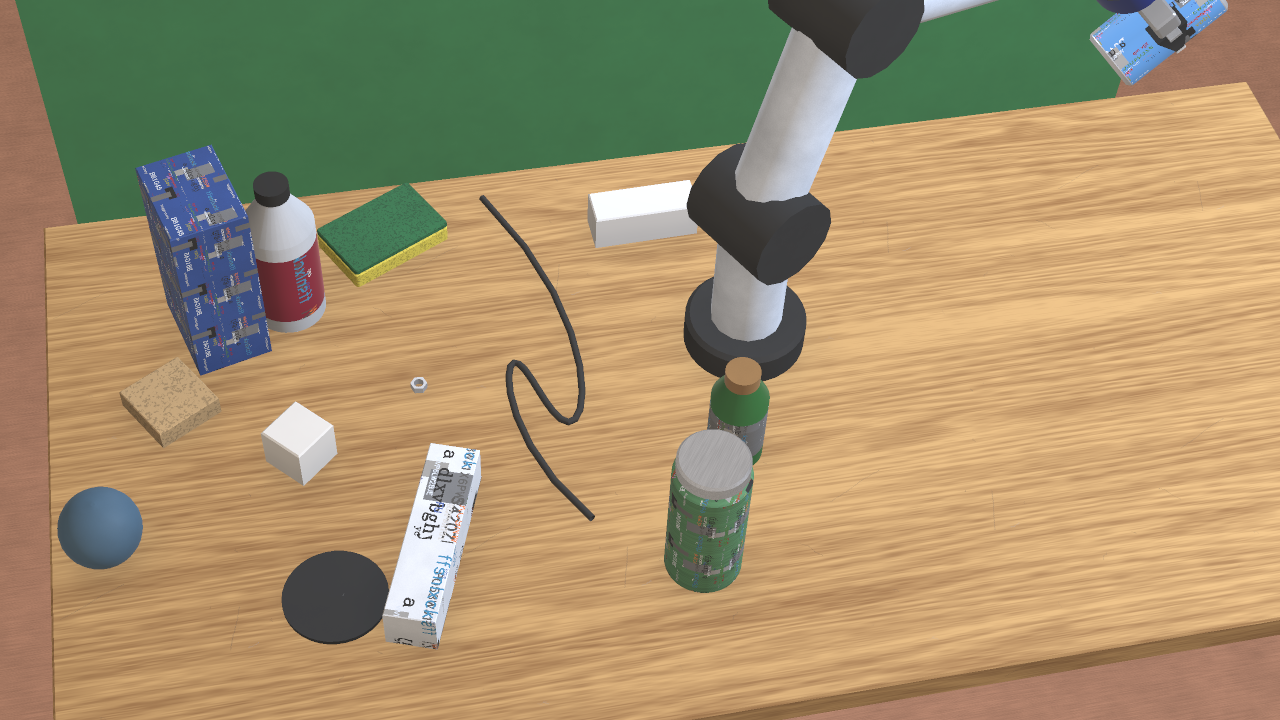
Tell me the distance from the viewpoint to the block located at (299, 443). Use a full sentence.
The depth of the block located at (299, 443) is 160 cm.

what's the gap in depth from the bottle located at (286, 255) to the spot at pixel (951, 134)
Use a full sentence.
The additional distance from the camera to the spot at pixel (951, 134), beyond the bottle located at (286, 255), is 27 cm.

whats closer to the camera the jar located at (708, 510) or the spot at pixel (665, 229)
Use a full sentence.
Depth-wise, of the jar located at (708, 510) and the spot at pixel (665, 229), the nearer is the jar located at (708, 510).

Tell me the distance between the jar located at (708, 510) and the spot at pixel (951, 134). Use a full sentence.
The distance from the jar located at (708, 510) to the spot at pixel (951, 134) is 62 cm.

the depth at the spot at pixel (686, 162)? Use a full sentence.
The spot at pixel (686, 162) appears at a camera distance of 188 cm.

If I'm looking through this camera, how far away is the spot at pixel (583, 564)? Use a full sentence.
As far as I can tell, the spot at pixel (583, 564) is 158 cm from the camera.

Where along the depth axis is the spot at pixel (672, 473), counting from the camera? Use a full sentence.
In this image, the depth of the spot at pixel (672, 473) is roughly 149 cm.

